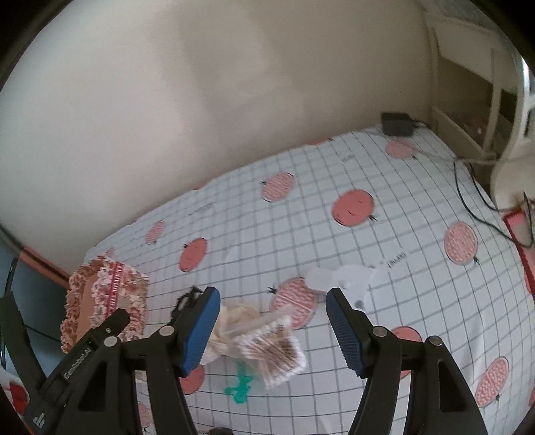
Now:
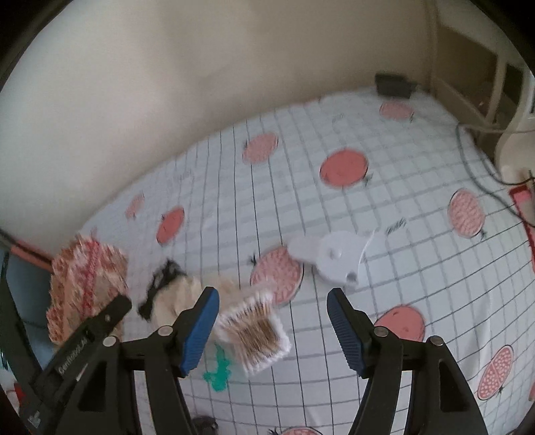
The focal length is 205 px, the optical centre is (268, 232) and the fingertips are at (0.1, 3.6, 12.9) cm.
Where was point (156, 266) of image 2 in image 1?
[180, 290]
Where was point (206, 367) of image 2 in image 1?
[227, 383]
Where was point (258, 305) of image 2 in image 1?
[278, 327]
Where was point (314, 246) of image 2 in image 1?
[327, 278]
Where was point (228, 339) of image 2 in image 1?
[252, 356]
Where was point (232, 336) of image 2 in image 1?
[256, 354]
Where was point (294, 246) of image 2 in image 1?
[309, 277]
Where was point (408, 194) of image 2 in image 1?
[409, 229]
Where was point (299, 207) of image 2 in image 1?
[313, 242]
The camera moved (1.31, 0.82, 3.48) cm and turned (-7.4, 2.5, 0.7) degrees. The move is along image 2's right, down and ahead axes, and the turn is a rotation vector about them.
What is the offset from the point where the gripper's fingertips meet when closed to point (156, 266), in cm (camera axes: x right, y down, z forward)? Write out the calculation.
Same point in image 1: (180, 290)
Lens distortion: too large to triangulate
Depth by eye ≈ 30.5 cm
Right of the camera ≈ -18.8 cm
Down from the camera ≈ 5.7 cm
From the fingertips = (right, down, depth) - fingertips = (-18.8, 5.7, 30.5) - (0.1, 3.6, 12.9) = (-18.9, 2.1, 17.6) cm
Between the fingers? no
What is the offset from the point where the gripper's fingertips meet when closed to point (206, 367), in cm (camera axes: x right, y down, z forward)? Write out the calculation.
Same point in image 1: (227, 383)
Lens distortion: too large to triangulate
Depth by eye ≈ 20.3 cm
Right of the camera ≈ -7.6 cm
Down from the camera ≈ 16.6 cm
From the fingertips = (right, down, depth) - fingertips = (-7.6, 16.6, 20.3) - (0.1, 3.6, 12.9) = (-7.7, 13.0, 7.4) cm
Between the fingers? no
